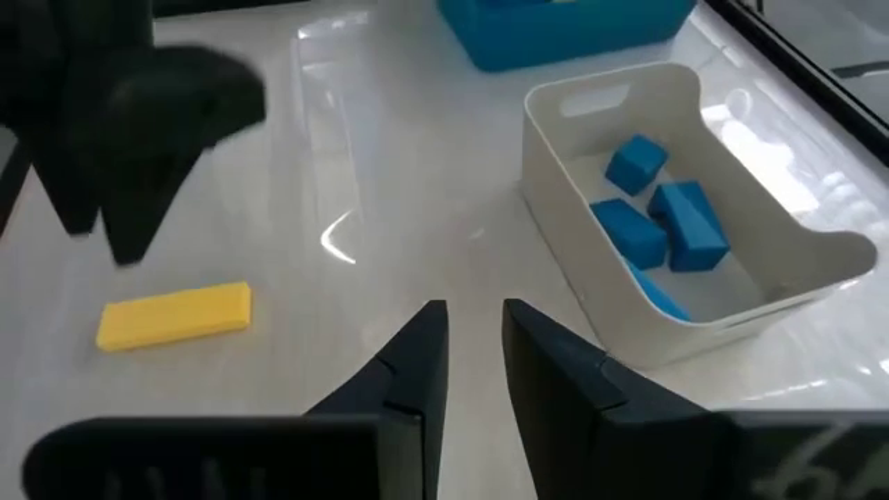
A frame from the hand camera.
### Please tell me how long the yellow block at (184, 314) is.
0.092 m

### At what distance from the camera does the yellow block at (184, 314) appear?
0.284 m

